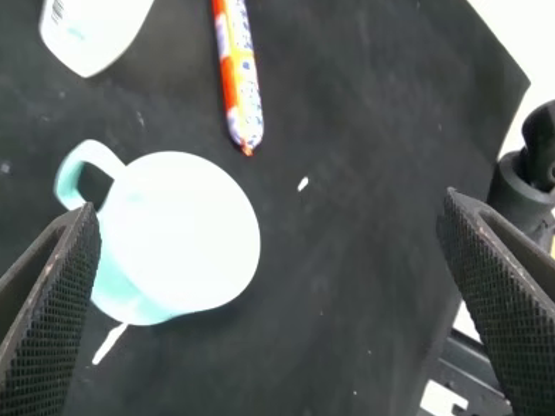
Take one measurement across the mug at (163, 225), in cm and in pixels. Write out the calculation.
Real size ≈ 7.6 cm
Opposite edges: (140, 158), (193, 312)
Apparent size = √((193 - 140)² + (312 - 158)²) = 163 px
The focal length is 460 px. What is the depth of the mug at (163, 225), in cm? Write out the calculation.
Depth = focal length · real size / apparent size = 460 · 7.6 / 163 = 21.4 cm
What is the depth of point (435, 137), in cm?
51.1
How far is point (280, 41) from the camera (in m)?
0.434
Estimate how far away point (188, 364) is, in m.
0.289
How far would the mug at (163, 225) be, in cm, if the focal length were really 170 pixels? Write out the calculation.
Depth = focal length · real size / apparent size = 170 · 7.6 / 163 = 7.9 cm
